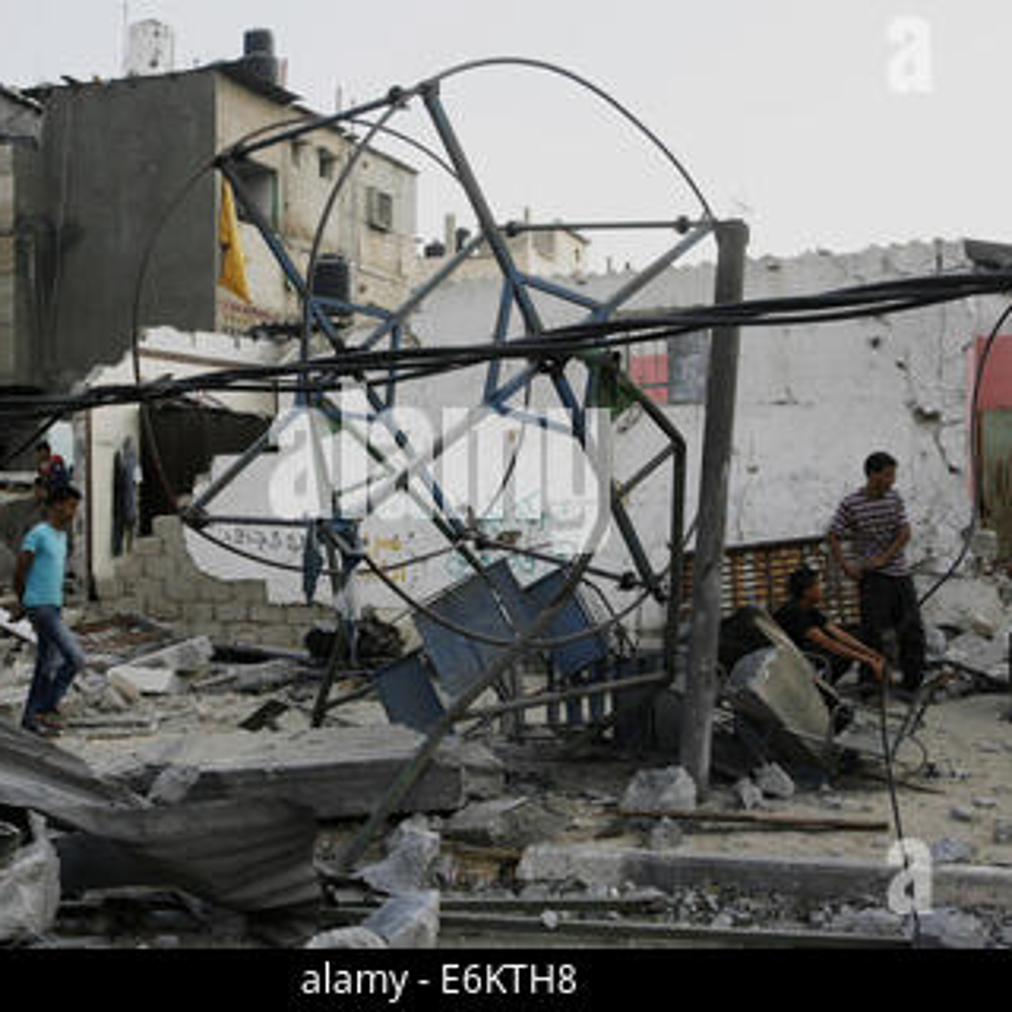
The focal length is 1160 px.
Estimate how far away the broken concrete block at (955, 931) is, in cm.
365.2
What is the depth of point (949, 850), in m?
4.500
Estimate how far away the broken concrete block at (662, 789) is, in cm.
516.8
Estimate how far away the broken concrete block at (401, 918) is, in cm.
333.4
